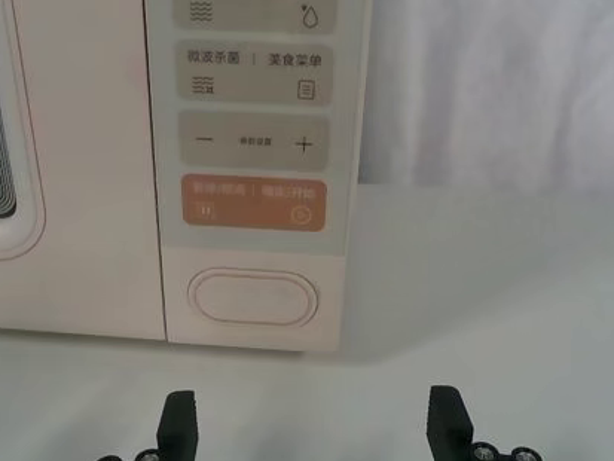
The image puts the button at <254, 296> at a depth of 10.2 inches.
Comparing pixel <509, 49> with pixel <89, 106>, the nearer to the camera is pixel <89, 106>.
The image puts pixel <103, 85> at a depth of 8.6 inches.
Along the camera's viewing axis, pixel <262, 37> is 8.2 inches out.
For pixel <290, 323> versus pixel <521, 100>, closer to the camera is pixel <290, 323>.
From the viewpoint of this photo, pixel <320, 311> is 10.3 inches away.
